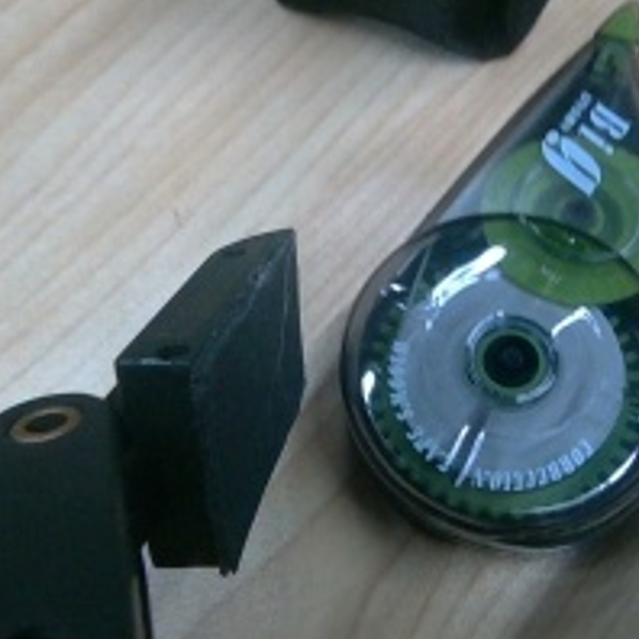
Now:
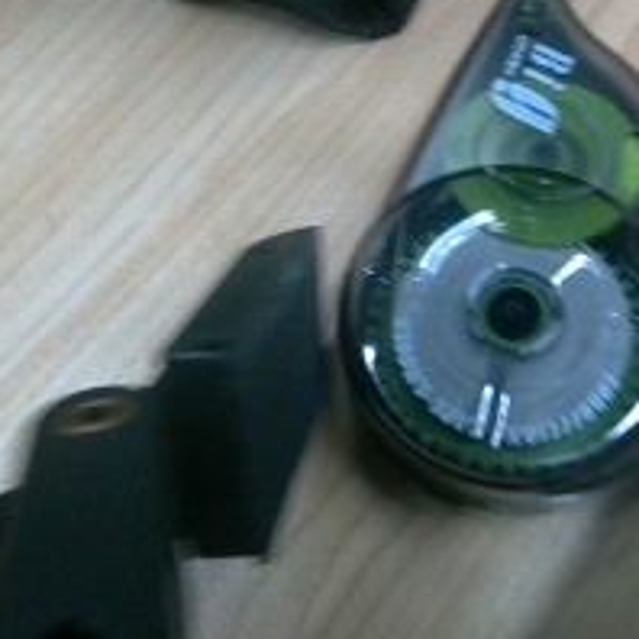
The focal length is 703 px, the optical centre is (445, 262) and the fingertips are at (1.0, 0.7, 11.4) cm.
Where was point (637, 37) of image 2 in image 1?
out of view
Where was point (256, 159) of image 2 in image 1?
[372, 169]
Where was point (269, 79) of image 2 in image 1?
[384, 91]
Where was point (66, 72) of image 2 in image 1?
[189, 75]
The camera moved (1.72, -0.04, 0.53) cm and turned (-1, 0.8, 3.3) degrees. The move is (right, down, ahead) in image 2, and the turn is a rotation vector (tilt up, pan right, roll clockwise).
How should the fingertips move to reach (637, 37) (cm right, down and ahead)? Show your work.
Match in image 1: out of view, so can't triangulate
Depth by eye ≈ 13.7 cm
Right of the camera = (x − centre x) × depth ÷ focal length = (637 − 445) × 13.7 ÷ 703 = 3.7 cm
Down from the camera = (y − centre y) × depth ÷ focal length = (37 − 262) × 13.7 ÷ 703 = -4.4 cm
Offset = (right, down, depth) − fingertips = (3.7, -4.4, 13.7) − (1.0, 0.7, 11.4) = (2.7, -5.1, 2.3) cm
Would the fingertips close on that exact spot? no
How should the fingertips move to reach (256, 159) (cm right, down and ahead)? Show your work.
Match in image 1: (372, 169)
Lens distortion: small
Corrected for the turn = (372, 169) rotated by (1, -0.8, -3.3) degrees = (356, 161)
Parallax in x = 356 − 256 = 100 px
Pixels from centre = 356 − 445 = -89 px
Depth = (focal length × move right − pixels from centre × move ahead) ÷ parallax = (703 × 1.72 − (-89) × 0.53) ÷ 100 = (1209.16 − (-47.17)) ÷ 100 = 1256.33 ÷ 100 = 12.6 cm
Right of the camera = (x − centre x) × depth ÷ focal length = (256 − 445) × 12.6 ÷ 703 = -3.4 cm
Down from the camera = (y − centre y) × depth ÷ focal length = (159 − 262) × 12.6 ÷ 703 = -1.8 cm
Offset = (right, down, depth) − fingertips = (-3.4, -1.8, 12.6) − (1.0, 0.7, 11.4) = (-4.4, -2.5, 1.2) cm
Would the fingertips close on that exact spot? no
